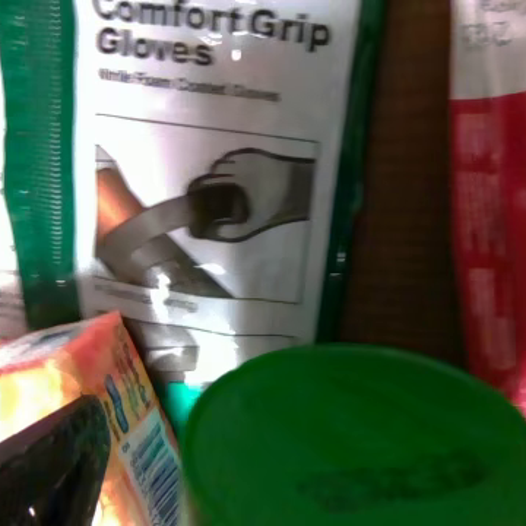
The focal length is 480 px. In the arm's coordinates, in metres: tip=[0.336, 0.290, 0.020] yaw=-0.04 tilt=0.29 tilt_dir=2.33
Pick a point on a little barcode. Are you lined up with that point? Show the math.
Little barcode: at (155, 466)
Going straight down, the gripper lands at: (323, 434)
Offset right in the picture ≈ -0.041 m
Offset up in the picture ≈ -0.017 m
Picture right, in the arm's axes = (cos(yaw), sin(yaw)) = (cos(-0.04), sin(-0.04)) = (0.999, -0.040)
Picture up, in the arm's axes = (-sin(yaw), cos(yaw)) = (0.040, 0.999)
Move = offset right × picture right + offset up × picture up = -0.041 × (0.999, -0.040) + (-0.017) × (0.040, 0.999) = (-0.042, -0.015) m
New position = tip + move = (0.336, 0.290) + (-0.042, -0.015) = (0.294, 0.275) m
Distance to move = √((-0.042)² + (-0.015)²) = 0.045 m
Lined up (within 0.02 m)? 0.045 ≥ 0.02, so no
